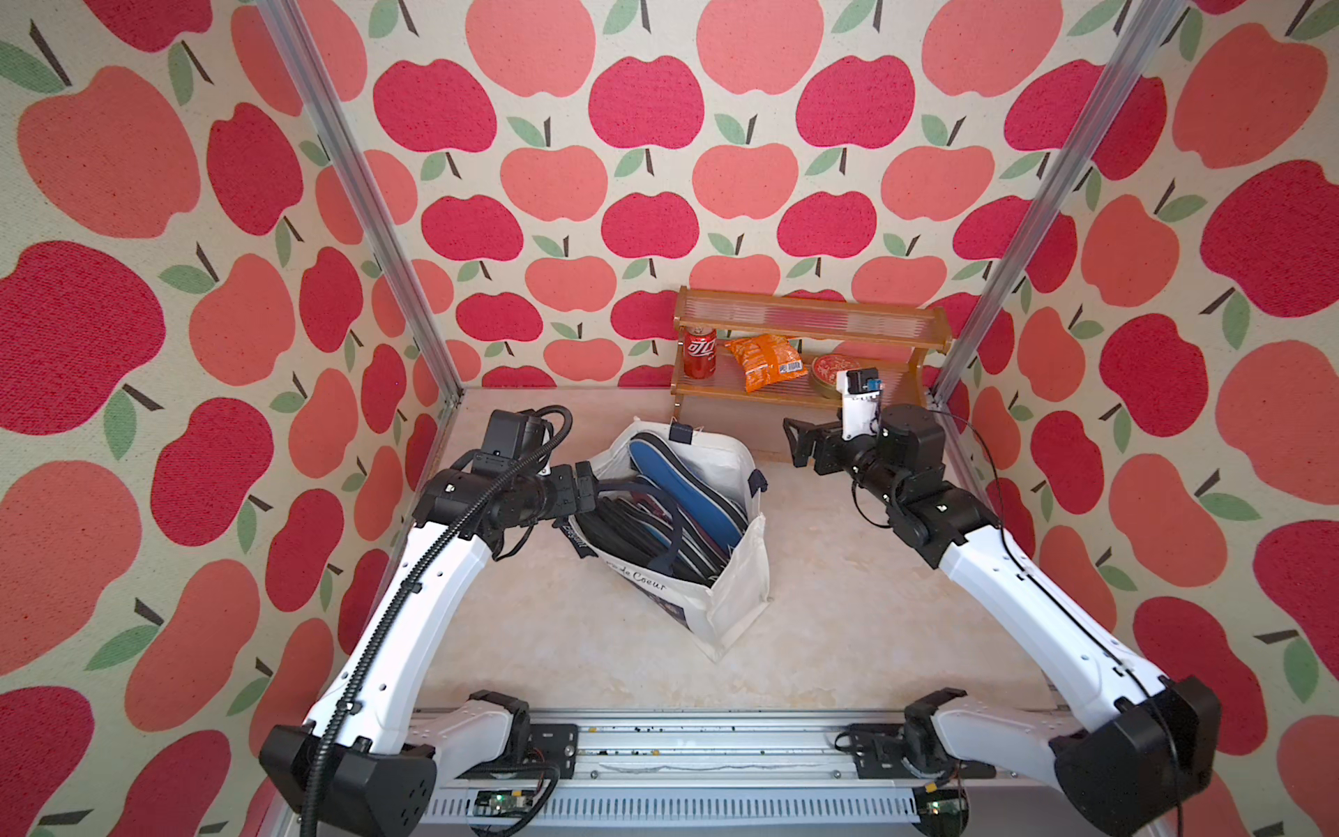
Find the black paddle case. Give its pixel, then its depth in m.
(629, 535), 0.789 m
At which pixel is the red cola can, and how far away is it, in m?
(699, 342), 0.960 m
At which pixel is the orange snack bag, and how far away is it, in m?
(766, 360), 1.006 m
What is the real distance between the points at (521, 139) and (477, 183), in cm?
11.5
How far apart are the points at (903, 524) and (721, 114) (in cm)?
70.5
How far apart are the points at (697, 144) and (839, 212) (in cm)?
29.5
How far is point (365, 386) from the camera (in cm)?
91.6
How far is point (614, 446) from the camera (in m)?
0.811
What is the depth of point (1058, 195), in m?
0.875
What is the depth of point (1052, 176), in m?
0.871
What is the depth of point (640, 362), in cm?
121.9
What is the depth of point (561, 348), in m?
1.179
